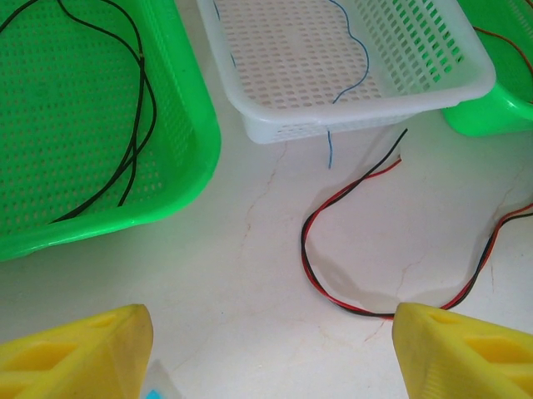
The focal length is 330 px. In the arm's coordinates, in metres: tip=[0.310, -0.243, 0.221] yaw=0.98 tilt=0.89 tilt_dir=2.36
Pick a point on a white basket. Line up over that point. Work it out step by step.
White basket: at (287, 56)
Spot straight below the gripper: (219, 336)
Error right in the picture: about 0.065 m
Error up in the picture: about 0.314 m
Picture right, in the arm's axes = (cos(yaw), sin(yaw)) = (cos(0.98), sin(0.98)) = (0.557, 0.830)
Picture up, in the arm's axes = (-sin(yaw), cos(yaw)) = (-0.830, 0.557)
Move = error right * picture right + error up * picture up = 0.065 * (0.557, 0.830) + 0.314 * (-0.830, 0.557) = (-0.224, 0.229) m
Goal = tip + move = (0.310, -0.243) + (-0.224, 0.229) = (0.086, -0.014) m
Distance to move = sqrt((-0.224)^2 + 0.229^2) = 0.320 m
Already lined up (within 0.02 m)? 0.320 >= 0.02, so no
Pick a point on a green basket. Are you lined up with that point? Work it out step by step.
Green basket: at (69, 79)
Spot straight below the gripper: (219, 336)
Error right in the picture: about -0.165 m
Error up in the picture: about 0.241 m
Picture right, in the arm's axes = (cos(yaw), sin(yaw)) = (cos(0.98), sin(0.98)) = (0.557, 0.830)
Picture up, in the arm's axes = (-sin(yaw), cos(yaw)) = (-0.830, 0.557)
Move = error right * picture right + error up * picture up = -0.165 * (0.557, 0.830) + 0.241 * (-0.830, 0.557) = (-0.292, -0.003) m
Goal = tip + move = (0.310, -0.243) + (-0.292, -0.003) = (0.018, -0.246) m
Distance to move = sqrt((-0.292)^2 + (-0.003)^2) = 0.292 m
Lined up (within 0.02 m)? 0.292 >= 0.02, so no
